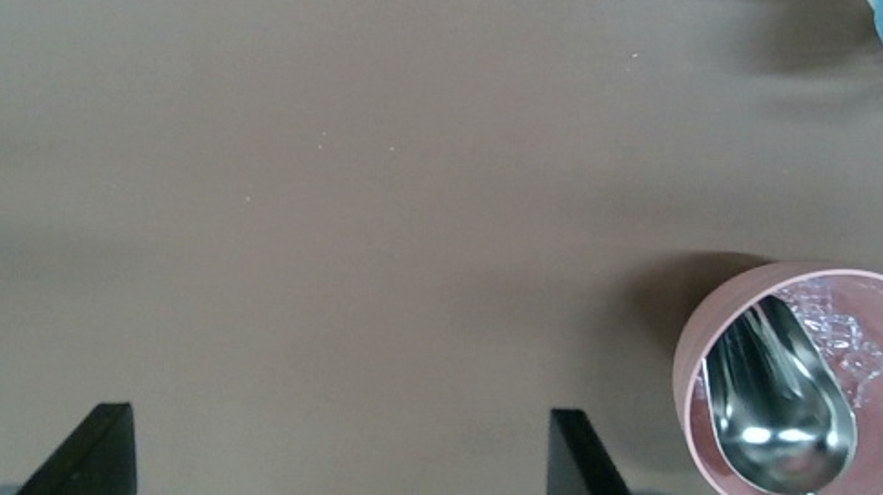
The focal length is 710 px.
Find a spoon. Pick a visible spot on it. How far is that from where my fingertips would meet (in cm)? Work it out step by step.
Where the fingertips would meet: pixel (347, 424), depth ≈ 16.4 cm
Spoon: pixel (783, 419), depth ≈ 51.4 cm
Forward = object depth - fingertip depth = 51.4 - 16.4 = 35.0 cm
Right of the fingertips ≈ 29.8 cm
Down from the fingertips ≈ 12.5 cm
Total distance = sqrt(forward^2 + right^2 + down^2) = sqrt(35.0^2 + 29.8^2 + 12.5^2) = 47.6 cm
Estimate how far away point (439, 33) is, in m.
0.524
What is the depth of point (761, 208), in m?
0.561
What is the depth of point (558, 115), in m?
0.540
